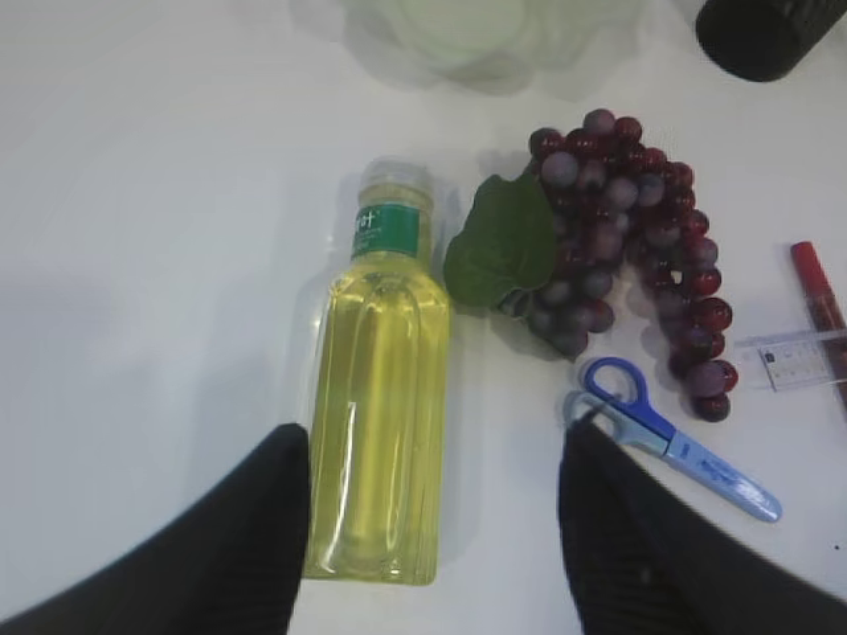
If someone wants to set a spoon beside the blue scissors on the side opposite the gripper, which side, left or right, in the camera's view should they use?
right
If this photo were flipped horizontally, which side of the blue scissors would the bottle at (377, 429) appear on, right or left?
right
